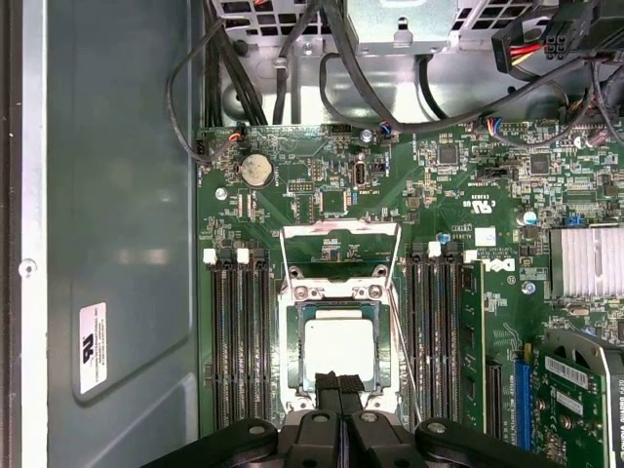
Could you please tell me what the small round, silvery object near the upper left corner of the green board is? It is a coin cell battery.
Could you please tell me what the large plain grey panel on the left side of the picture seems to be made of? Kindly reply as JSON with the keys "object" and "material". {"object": "large plain grey panel", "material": "metal"}
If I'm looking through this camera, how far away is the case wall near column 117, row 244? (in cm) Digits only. 16.0
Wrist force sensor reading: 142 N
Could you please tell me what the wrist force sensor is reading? It reads 142 N.
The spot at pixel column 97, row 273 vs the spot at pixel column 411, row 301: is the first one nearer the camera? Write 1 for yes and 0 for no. 1
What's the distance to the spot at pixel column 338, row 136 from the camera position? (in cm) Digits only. 24.9
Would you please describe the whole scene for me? The photo looks down into an open computer case holding a green circuit board with a processor socket, memory slots and various small components. Black cables run across the top, and a plain grey panel fills much of the left side. A dark gripper reaches in from the bottom edge, with its tips near the processor.
